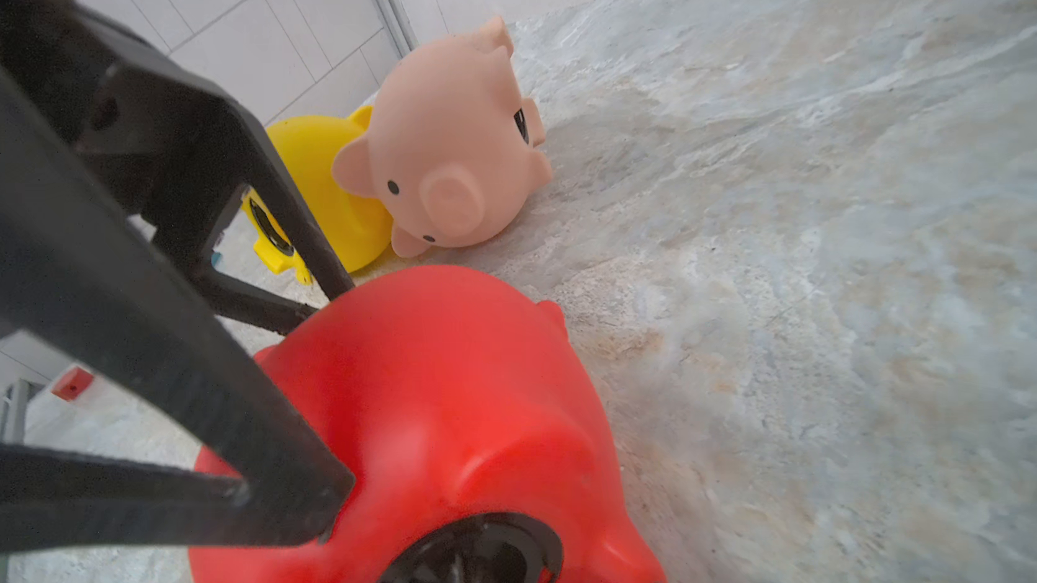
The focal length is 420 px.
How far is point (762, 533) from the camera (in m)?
0.125
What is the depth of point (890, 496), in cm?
11.7
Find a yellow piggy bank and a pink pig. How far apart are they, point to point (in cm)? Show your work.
Yellow piggy bank: pixel (309, 139), depth ≈ 26.4 cm
Pink pig: pixel (442, 157), depth ≈ 21.9 cm
Difference across the image ≈ 9.0 cm
Depth difference = 26.4 − 21.9 = 4.5 cm
Distance = √(difference across the image² + depth difference²) = √(9.0² + 4.5²) = 10.1 cm
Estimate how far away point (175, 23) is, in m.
0.555
